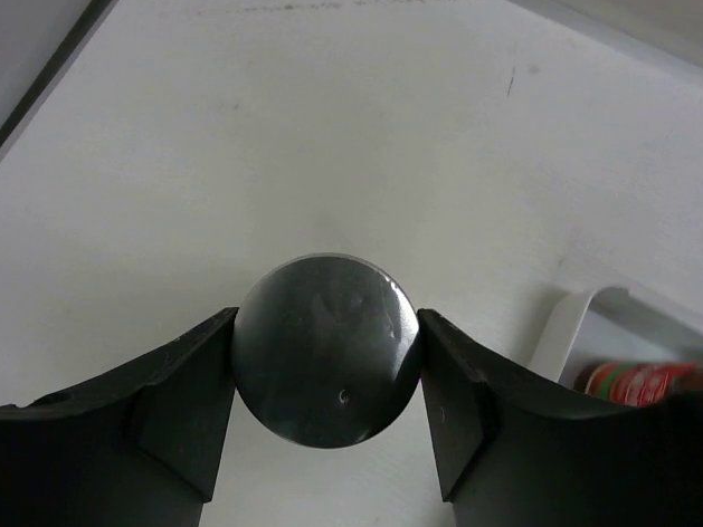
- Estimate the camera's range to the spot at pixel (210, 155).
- Approximately 300 millimetres.
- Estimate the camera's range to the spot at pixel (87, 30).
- Approximately 321 millimetres.
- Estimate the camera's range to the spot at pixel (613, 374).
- Approximately 245 millimetres.
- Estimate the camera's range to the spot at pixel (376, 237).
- Approximately 291 millimetres.
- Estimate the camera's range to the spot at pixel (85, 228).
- Approximately 287 millimetres.
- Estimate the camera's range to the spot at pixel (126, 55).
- Approximately 314 millimetres.
